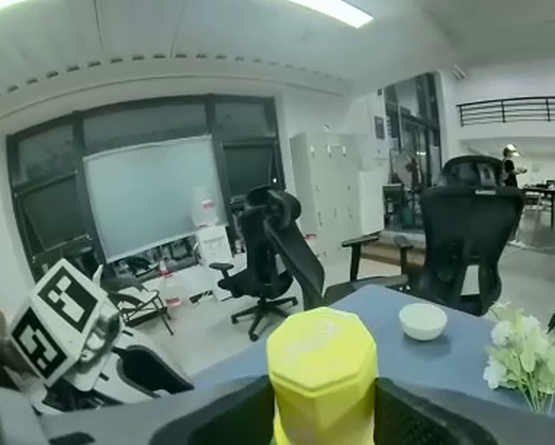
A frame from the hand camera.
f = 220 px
From where the picture was taken, the spot at pixel 134,162 is about 2.71 m away.
Measured from the camera, the upside-down yellow cup seen at 323,391 is 0.07 m away.
The extra depth of the spot at pixel 138,159 over the spot at pixel 459,423 is 2.70 m.
Seen from the camera, the spot at pixel 143,159 lies at a depth of 2.76 m.
The camera sees the spot at pixel 166,323 at a depth of 2.06 m.
As for the spot at pixel 256,77 and the spot at pixel 403,103, the farther away is the spot at pixel 403,103.
distance from the upside-down yellow cup seen at 323,391 to the spot at pixel 166,323 is roughly 2.50 m
